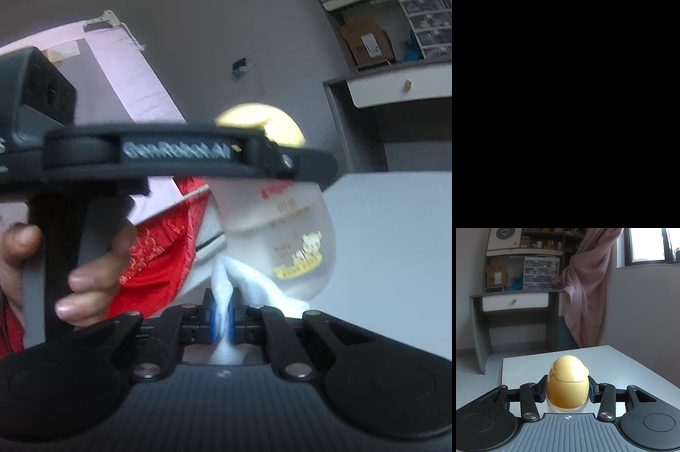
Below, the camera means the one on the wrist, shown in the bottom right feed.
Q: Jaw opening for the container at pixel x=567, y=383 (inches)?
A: Around 1.4 in.
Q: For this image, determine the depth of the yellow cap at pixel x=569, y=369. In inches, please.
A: Around 4.1 in.
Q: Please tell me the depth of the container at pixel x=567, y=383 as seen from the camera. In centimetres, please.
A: Around 10.0 cm.
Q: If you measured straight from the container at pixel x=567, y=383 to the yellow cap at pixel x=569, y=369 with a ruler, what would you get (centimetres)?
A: Around 1.1 cm.
